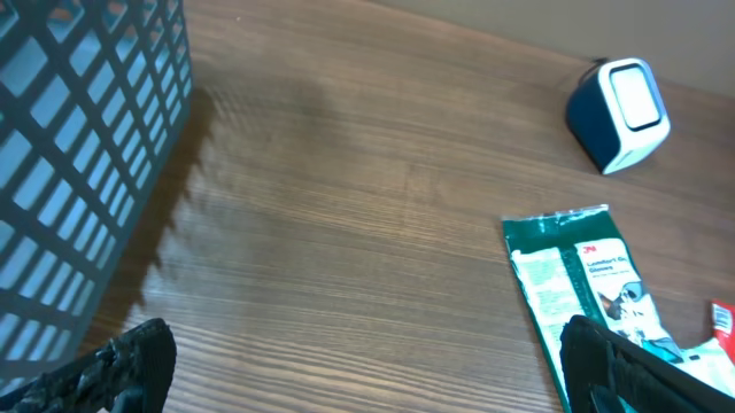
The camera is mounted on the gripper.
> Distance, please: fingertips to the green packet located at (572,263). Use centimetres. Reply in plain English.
37.8 cm in a straight line.
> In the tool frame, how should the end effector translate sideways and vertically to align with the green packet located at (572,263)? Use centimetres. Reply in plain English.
Go 22.1 cm to the right and 15.8 cm down.
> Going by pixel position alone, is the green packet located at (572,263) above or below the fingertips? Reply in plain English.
The green packet located at (572,263) appears above the fingertips in the picture.
